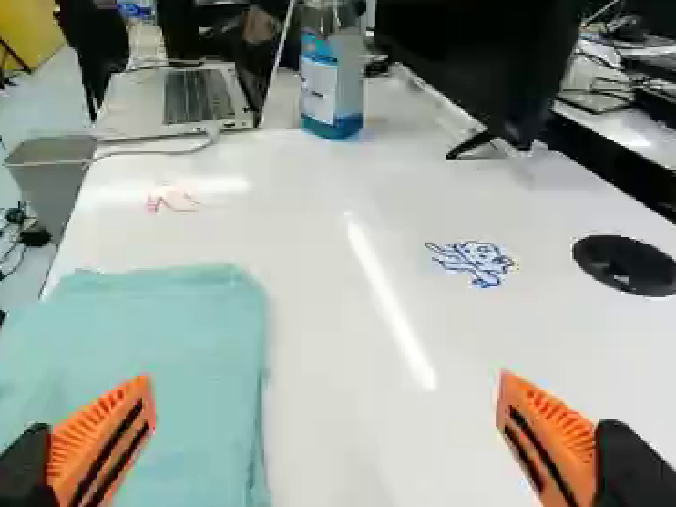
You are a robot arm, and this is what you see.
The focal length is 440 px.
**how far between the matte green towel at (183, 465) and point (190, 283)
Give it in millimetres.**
167

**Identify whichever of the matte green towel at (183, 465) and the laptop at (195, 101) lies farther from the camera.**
laptop

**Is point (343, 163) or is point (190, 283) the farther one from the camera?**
point (343, 163)

